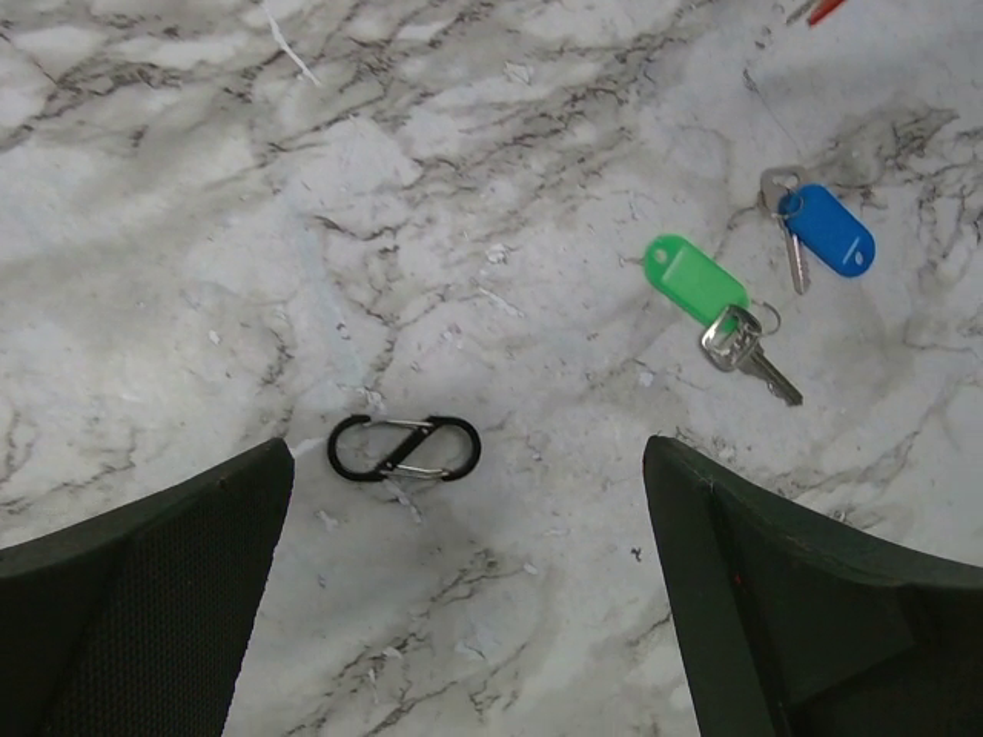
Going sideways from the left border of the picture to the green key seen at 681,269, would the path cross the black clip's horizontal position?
Yes

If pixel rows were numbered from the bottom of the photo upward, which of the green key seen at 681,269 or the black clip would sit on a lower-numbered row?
The black clip

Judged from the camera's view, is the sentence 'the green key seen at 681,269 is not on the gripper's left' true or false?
True

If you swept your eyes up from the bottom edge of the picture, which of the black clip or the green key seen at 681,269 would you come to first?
The black clip

